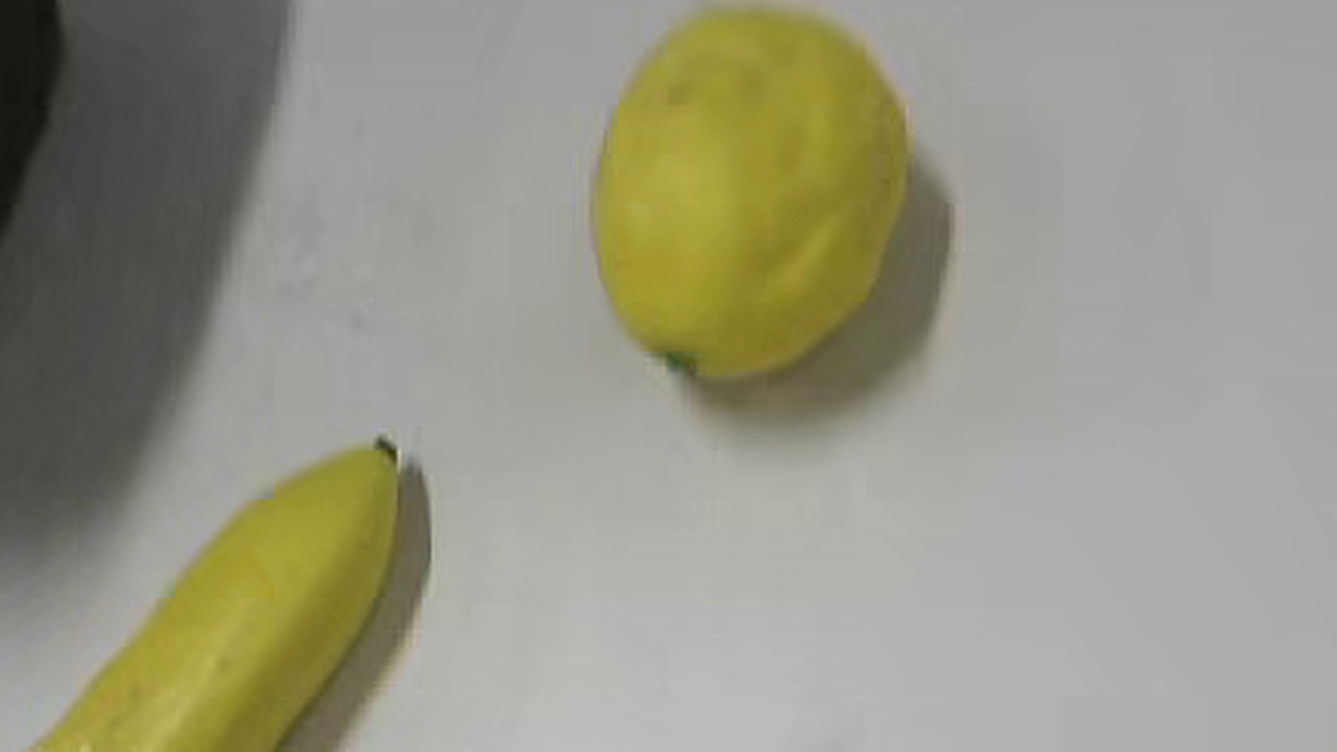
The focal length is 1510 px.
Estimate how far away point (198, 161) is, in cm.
32.5
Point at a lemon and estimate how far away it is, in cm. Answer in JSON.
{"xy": [753, 161], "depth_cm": 26.0}
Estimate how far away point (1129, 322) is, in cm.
29.3
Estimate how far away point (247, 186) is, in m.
0.32
